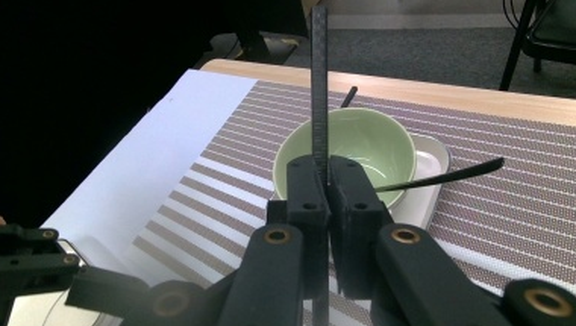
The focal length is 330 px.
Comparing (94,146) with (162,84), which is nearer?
(94,146)

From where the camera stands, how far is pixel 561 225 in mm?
256

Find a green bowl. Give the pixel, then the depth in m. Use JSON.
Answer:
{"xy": [350, 144], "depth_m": 0.324}

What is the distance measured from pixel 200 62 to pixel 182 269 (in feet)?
4.804

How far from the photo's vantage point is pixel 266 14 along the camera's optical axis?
4.705ft

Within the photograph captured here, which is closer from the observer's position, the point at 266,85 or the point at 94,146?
the point at 266,85

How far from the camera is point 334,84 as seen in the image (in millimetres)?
459

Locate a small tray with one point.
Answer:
[429, 170]

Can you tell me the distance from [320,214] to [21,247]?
0.179 meters

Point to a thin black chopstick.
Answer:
[319,73]

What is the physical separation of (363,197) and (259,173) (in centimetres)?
31.2

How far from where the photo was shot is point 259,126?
439 millimetres

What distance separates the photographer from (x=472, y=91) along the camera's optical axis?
38.5cm

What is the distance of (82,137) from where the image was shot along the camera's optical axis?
1.205 metres

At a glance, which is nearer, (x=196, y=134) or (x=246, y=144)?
(x=246, y=144)

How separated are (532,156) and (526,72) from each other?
1095mm

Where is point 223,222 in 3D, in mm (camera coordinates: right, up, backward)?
(-71, -65, -364)

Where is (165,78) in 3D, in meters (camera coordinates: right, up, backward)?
(-0.541, 0.377, -1.459)

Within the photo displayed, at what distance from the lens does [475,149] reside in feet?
1.047

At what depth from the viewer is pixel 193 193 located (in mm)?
406
